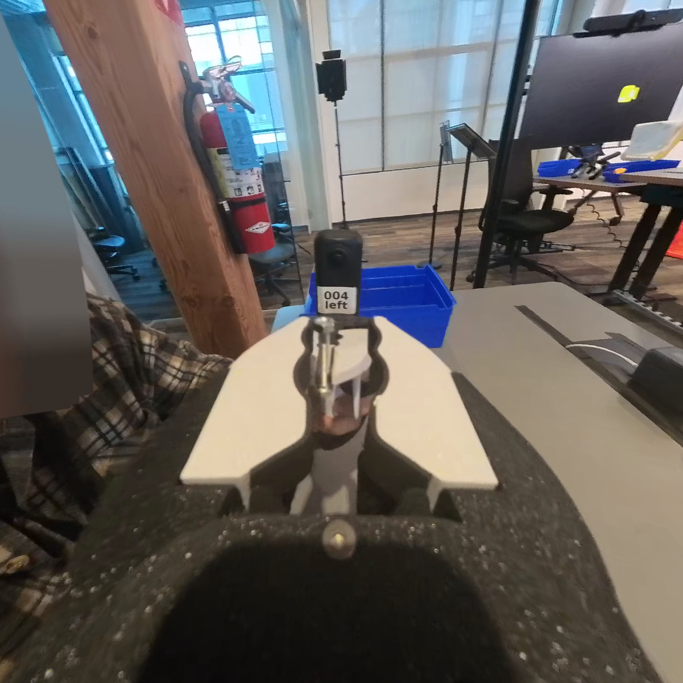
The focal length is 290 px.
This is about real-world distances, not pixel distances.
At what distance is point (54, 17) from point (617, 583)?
1.092 m

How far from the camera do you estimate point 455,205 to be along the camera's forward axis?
193.07 inches

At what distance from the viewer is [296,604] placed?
0.138 feet

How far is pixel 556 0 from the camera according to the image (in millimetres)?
3657

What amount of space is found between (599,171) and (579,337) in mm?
2398

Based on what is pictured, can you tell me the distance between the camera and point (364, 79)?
403.5 cm

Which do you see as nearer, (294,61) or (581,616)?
(581,616)

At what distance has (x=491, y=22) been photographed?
3.787 m

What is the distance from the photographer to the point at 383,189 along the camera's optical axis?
15.602 feet

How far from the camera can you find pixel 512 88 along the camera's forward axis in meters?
0.983

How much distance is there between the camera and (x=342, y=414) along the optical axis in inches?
9.74

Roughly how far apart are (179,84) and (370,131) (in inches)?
185.28

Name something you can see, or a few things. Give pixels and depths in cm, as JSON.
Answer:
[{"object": "bolt", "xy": [325, 364], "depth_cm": 15.4}, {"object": "grey table", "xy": [554, 424], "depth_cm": 39.8}]

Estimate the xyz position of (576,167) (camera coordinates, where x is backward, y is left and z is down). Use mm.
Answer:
(-2375, -1945, -1441)

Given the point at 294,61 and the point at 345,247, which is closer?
the point at 345,247

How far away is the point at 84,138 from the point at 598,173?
557.9 centimetres

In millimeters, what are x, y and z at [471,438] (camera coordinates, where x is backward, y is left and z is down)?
(-72, -33, 24)

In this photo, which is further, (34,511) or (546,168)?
(546,168)
